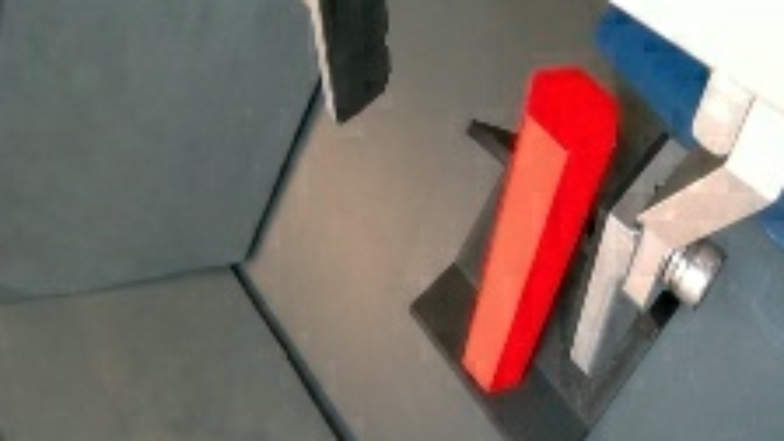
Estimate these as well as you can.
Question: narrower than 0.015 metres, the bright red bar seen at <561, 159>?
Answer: no

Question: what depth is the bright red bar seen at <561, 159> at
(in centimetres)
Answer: 20.9 centimetres

